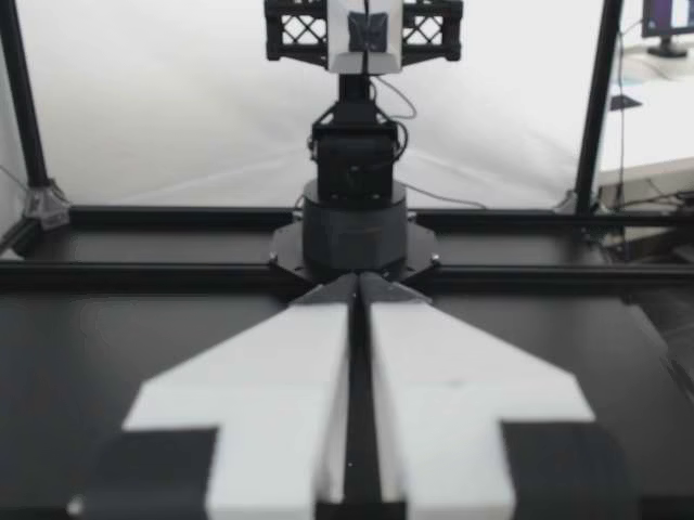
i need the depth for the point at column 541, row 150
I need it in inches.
About 37.7 in.

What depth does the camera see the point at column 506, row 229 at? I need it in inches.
About 36.4 in.

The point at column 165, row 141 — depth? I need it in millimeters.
About 972 mm.

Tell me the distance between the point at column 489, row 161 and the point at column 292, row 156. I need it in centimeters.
About 28.5 cm.

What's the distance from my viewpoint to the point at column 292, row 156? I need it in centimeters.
About 101.1 cm.

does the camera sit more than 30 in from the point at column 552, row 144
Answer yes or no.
Yes.

